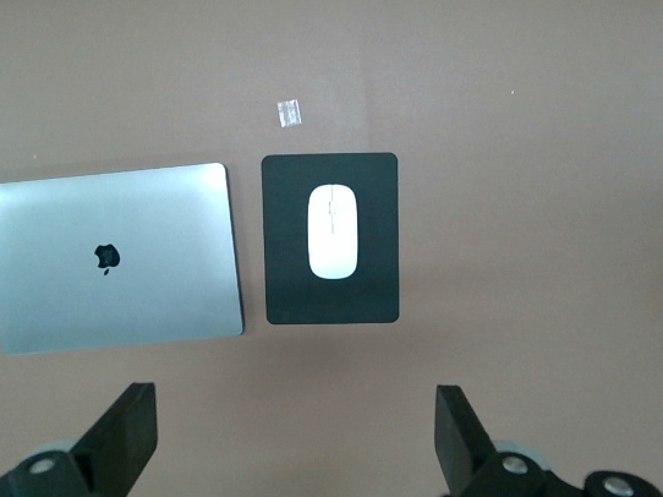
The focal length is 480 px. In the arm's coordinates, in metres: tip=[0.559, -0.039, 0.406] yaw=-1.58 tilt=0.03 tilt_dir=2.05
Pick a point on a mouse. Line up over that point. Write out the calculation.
Mouse: pixel (332, 212)
Where the gripper would land: (328, 234)
Offset right in the image: about 0.005 m
Offset up in the image: about 0.025 m
Image right, in the arm's axes = (cos(yaw), sin(yaw)) = (cos(-1.58), sin(-1.58)) = (-0.009, -1.000)
Image up, in the arm's axes = (-sin(yaw), cos(yaw)) = (1.000, -0.009)
Move = offset right * image right + offset up * image up = 0.005 * (-0.009, -1.000) + 0.025 * (1.000, -0.009) = (0.025, -0.005) m
Target = tip + move = (0.559, -0.039) + (0.025, -0.005) = (0.584, -0.044) m
Length of the move = sqrt(0.025^2 + (-0.005)^2) = 0.025 m
Lined up to begin with (within 0.02 m)? 0.025 >= 0.02, so no
